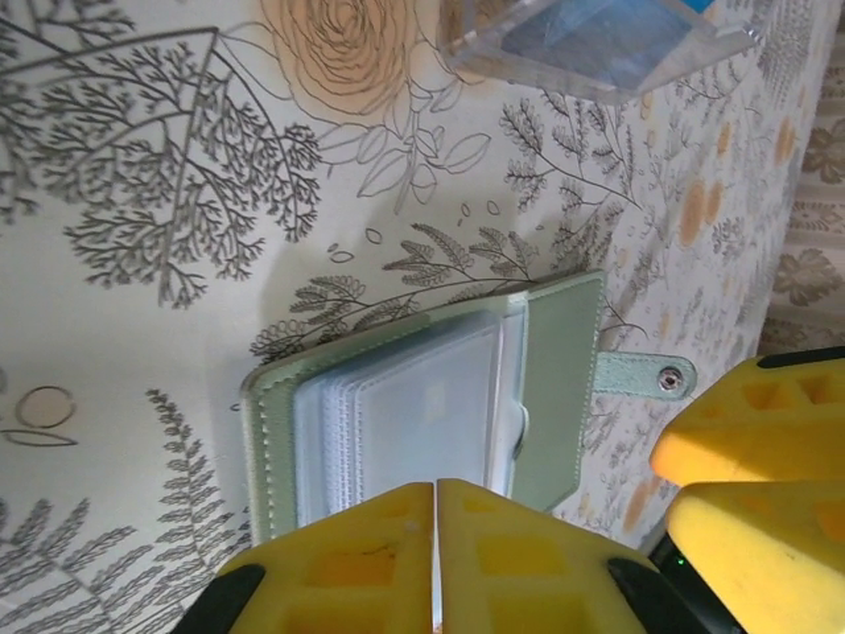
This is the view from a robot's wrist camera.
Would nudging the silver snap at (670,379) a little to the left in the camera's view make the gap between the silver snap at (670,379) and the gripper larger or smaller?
Smaller.
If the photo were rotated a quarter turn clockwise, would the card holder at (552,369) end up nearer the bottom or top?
Bottom.
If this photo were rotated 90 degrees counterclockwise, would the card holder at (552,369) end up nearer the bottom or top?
Top.
